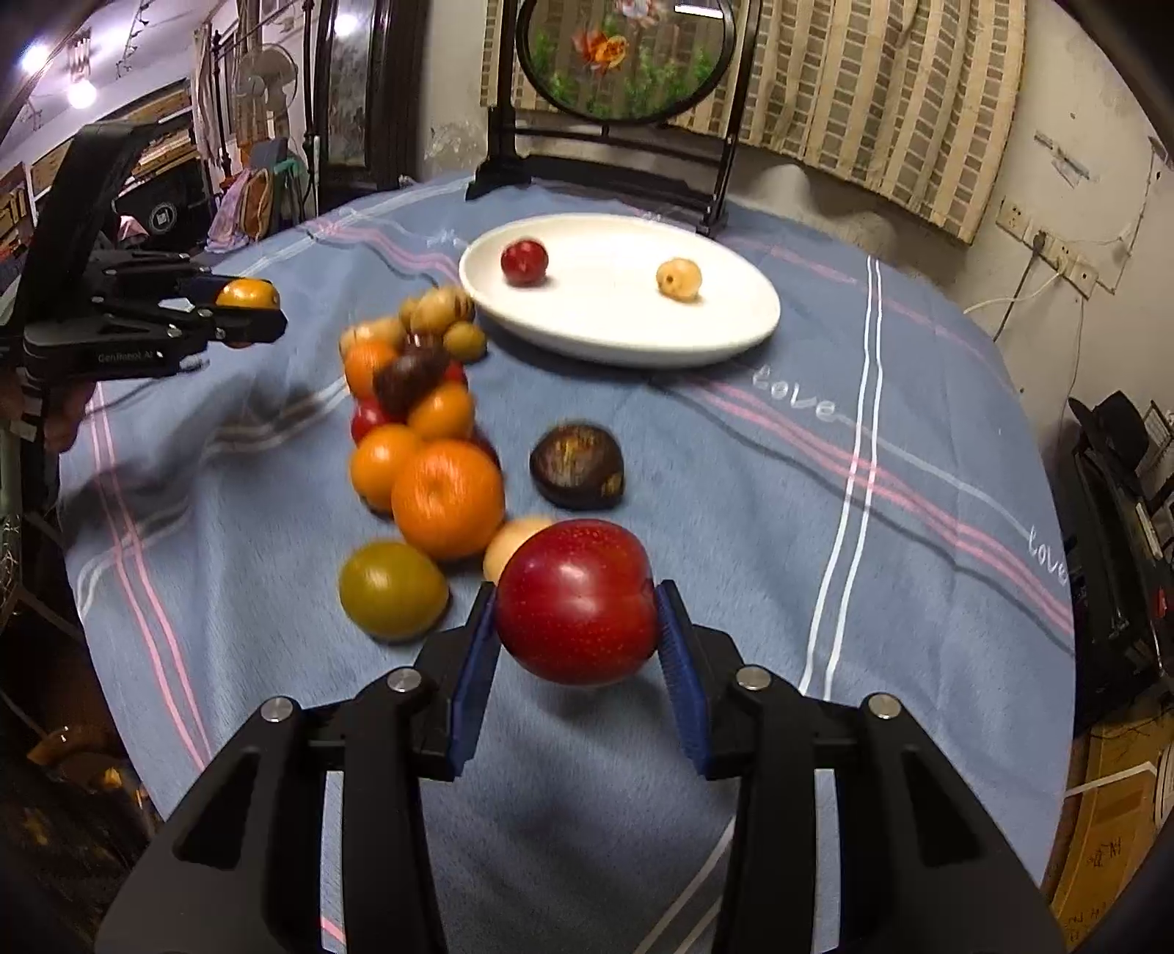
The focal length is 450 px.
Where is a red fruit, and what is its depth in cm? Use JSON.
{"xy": [577, 607], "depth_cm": 9.2}
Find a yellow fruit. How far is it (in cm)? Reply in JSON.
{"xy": [393, 591], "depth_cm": 14.3}
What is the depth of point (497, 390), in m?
0.27
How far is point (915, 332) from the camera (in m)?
0.37
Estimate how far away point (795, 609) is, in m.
0.18
